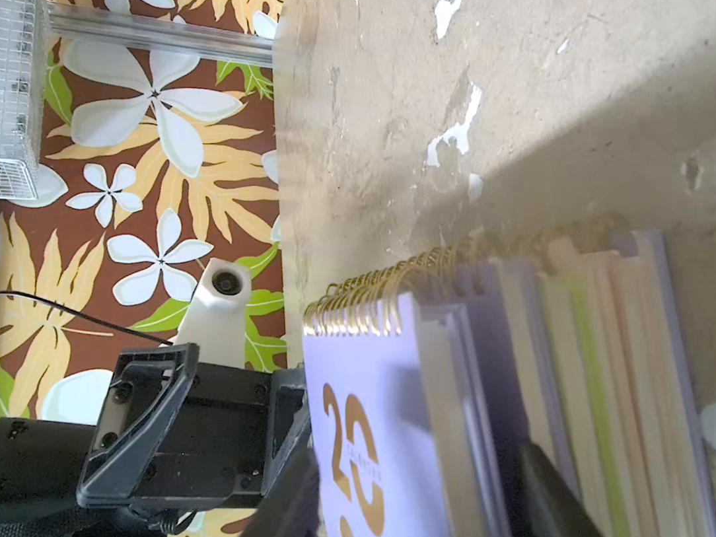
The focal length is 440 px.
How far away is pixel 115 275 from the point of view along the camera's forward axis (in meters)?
0.74

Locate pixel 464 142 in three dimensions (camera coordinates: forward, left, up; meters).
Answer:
(0.227, -0.058, 0.063)

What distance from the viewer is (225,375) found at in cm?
31.3

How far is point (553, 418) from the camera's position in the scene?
10.1cm

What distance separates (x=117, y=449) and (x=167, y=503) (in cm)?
5.0

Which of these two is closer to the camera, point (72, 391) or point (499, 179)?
point (499, 179)

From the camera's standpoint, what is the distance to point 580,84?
5.96 inches

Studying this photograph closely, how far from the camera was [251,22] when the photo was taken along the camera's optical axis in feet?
2.64

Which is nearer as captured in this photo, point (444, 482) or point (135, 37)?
point (444, 482)

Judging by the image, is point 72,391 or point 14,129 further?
point 72,391

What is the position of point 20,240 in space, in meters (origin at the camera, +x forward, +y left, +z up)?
(0.713, 0.480, 0.044)

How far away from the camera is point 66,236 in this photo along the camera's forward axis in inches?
28.78

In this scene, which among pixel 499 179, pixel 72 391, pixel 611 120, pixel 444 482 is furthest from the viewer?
pixel 72 391

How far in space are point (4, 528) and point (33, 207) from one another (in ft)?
1.85

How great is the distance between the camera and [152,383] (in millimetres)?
257

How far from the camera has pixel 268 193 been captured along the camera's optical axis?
839 millimetres

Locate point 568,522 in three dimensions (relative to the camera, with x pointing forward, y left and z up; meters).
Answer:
(0.072, -0.034, -0.038)

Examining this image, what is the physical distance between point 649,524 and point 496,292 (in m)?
0.07

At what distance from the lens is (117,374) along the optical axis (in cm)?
26.6

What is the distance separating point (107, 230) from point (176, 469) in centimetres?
57.2

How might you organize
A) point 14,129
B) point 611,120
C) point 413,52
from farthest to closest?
1. point 14,129
2. point 413,52
3. point 611,120

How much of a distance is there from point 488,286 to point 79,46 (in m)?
0.90

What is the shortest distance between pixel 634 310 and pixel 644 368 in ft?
0.05
